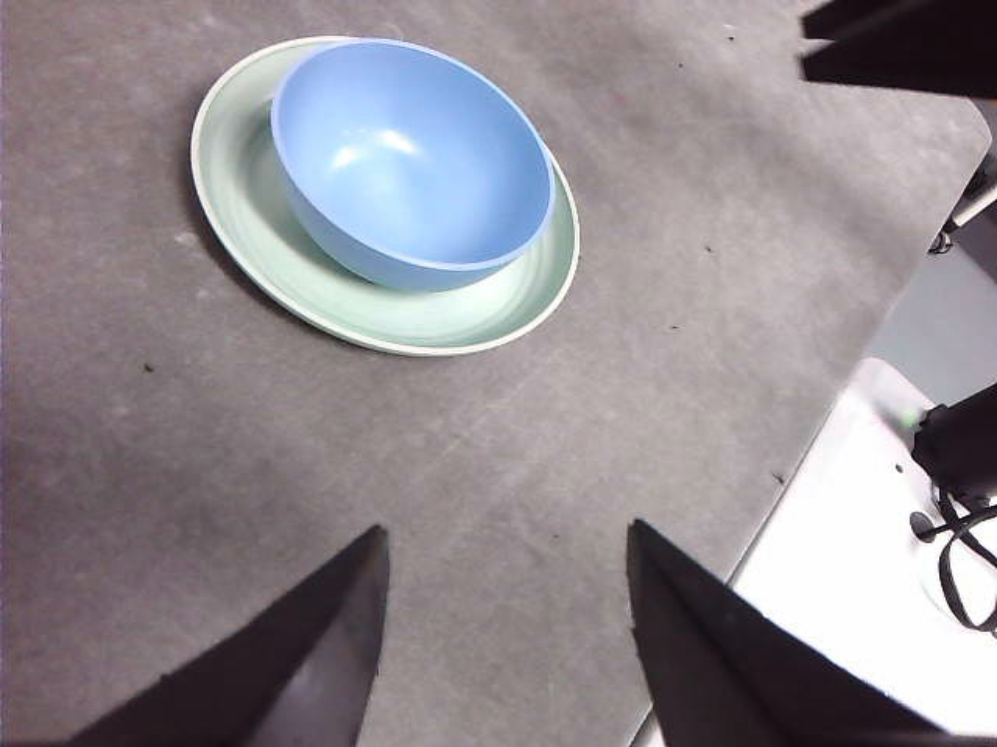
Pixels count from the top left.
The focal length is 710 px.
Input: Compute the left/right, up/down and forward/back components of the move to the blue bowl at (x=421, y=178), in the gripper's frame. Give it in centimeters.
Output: left 5.1, up 3.6, forward 30.3
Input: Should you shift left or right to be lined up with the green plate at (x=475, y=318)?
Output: left
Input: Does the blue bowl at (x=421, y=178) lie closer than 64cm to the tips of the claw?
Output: Yep
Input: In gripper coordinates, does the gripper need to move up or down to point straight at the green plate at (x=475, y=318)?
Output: down
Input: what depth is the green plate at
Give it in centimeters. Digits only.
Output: 37.0
